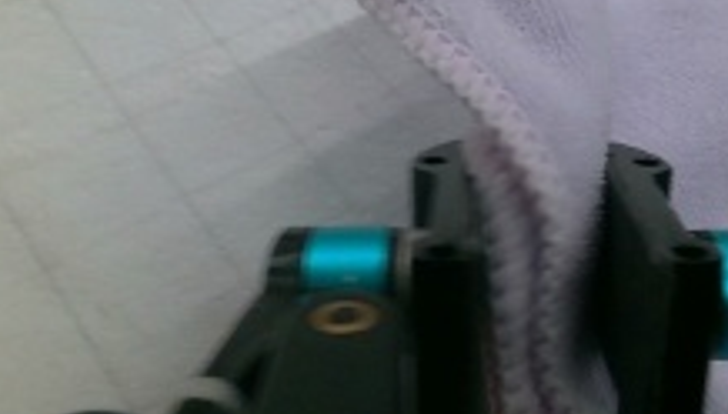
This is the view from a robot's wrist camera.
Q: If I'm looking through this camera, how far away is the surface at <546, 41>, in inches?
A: 4.1
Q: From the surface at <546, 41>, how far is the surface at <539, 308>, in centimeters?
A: 4.2
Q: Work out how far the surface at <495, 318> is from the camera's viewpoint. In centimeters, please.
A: 8.4
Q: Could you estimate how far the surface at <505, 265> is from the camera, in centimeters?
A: 8.6
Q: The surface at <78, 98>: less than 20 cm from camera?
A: Yes
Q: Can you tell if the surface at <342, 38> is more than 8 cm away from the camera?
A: Yes
